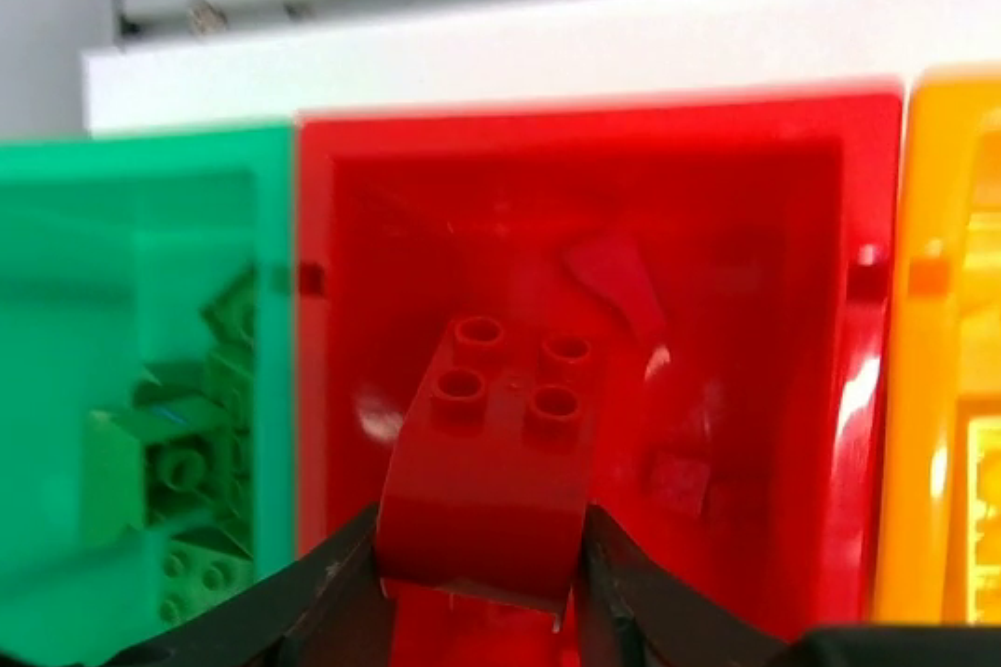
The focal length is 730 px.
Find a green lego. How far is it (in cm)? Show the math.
Position in the image: (153, 455)
Endpoints: (83, 480), (223, 458)
Size in pixels = sqrt((223 - 83)^2 + (480 - 458)^2) = 142 px
True size: about 4.6 cm
Depth = focal length * true size / size in pixels = 730 * 4.6 / 142 = 23.6 cm
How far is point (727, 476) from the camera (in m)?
0.208
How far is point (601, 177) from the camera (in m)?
0.162
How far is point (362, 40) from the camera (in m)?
0.235
